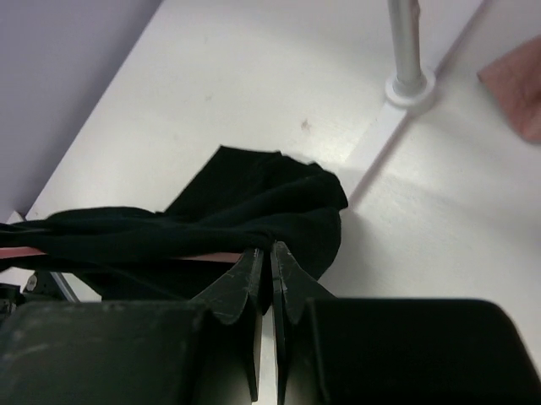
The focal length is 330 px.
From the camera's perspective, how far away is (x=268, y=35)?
55.8 centimetres

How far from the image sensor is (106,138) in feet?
2.197

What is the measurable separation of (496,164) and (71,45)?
0.754 metres

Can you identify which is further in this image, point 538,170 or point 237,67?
point 237,67

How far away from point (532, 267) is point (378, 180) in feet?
0.566

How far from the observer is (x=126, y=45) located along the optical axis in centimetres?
73.1

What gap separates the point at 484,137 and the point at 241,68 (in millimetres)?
378

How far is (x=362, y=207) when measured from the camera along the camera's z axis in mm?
403

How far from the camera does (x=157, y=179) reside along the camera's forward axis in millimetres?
570

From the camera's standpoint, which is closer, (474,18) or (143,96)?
(474,18)

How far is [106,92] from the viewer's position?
0.722m

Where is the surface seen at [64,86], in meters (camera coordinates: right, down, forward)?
(-0.420, -0.238, 0.682)

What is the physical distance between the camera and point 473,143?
0.369m

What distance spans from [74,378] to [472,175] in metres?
0.411

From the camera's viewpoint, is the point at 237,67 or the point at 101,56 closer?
the point at 237,67

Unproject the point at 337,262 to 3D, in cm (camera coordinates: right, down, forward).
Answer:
(8.4, 7.4, 39.7)

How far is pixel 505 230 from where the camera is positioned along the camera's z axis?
1.091 ft

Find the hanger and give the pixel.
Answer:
(215, 256)
